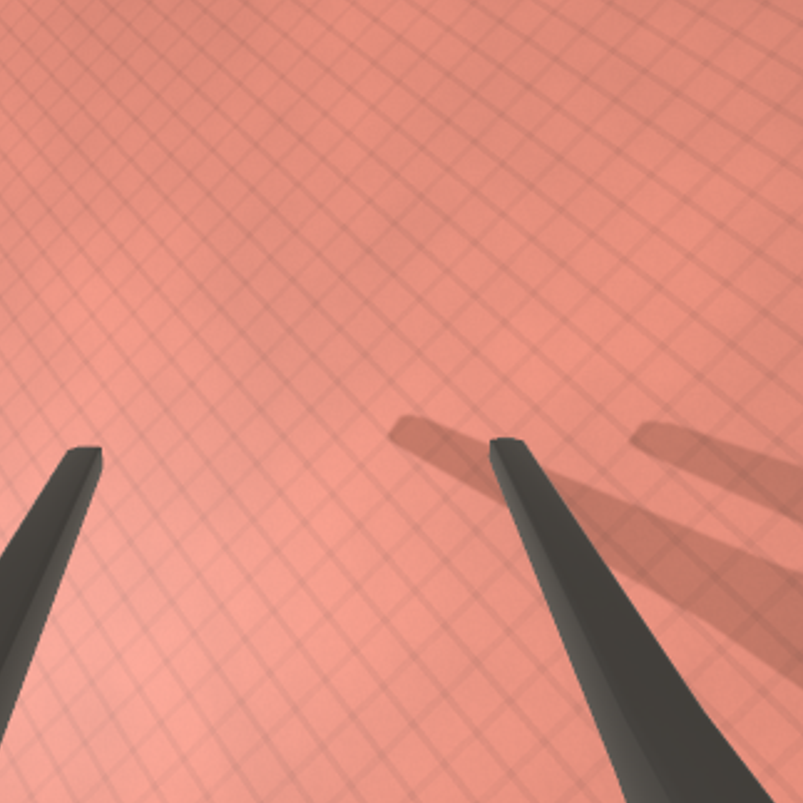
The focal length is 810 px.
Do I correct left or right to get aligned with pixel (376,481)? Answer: right
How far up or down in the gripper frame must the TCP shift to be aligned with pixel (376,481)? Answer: down 2.5 centimetres
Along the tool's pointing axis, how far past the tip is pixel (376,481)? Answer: 2.8 centimetres
